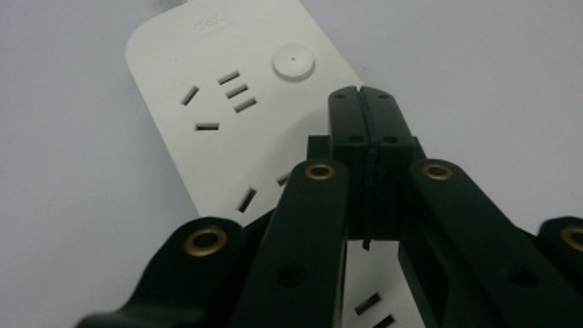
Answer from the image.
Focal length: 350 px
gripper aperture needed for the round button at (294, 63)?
1.4 cm
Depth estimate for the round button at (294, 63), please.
12.1 cm
